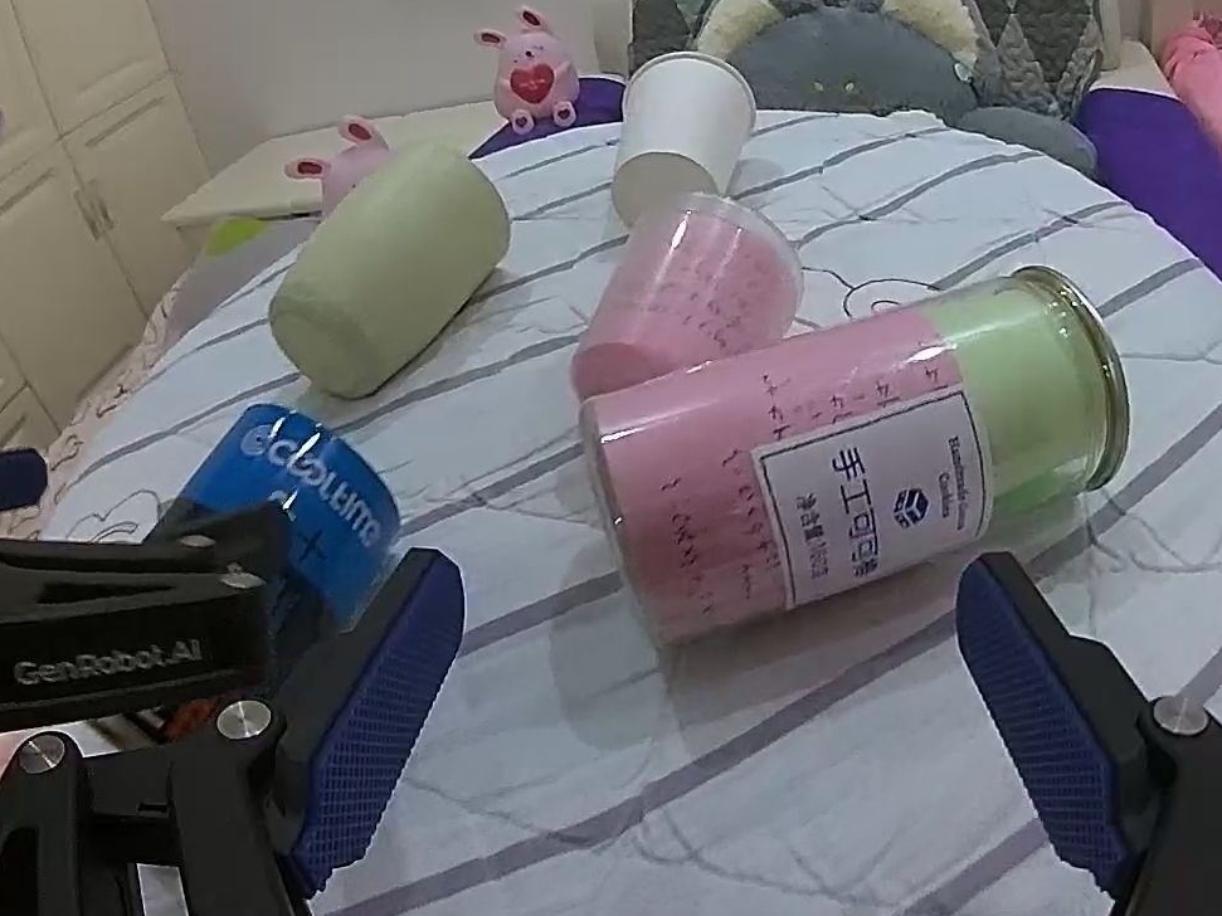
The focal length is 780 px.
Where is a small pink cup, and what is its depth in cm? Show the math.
Location: (709, 279)
Endpoints: (596, 308), (793, 249)
Size in the image = sqrt((793 - 596)^2 + (308 - 249)^2) = 206 px
Real size: about 6.8 cm
Depth = focal length * real size / size in the image = 780 * 6.8 / 206 = 25.7 cm
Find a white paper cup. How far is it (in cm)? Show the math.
Location: (689, 110)
Endpoints: (622, 132), (740, 149)
Size in the image = sqrt((740 - 622)^2 + (149 - 132)^2) = 119 px
Real size: about 5.8 cm
Depth = focal length * real size / size in the image = 780 * 5.8 / 119 = 38.0 cm
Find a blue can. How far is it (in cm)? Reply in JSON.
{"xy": [276, 456], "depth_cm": 19.5}
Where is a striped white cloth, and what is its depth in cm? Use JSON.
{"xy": [751, 882], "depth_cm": 14.2}
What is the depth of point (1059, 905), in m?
0.121
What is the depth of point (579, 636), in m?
0.204
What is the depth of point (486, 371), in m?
0.311
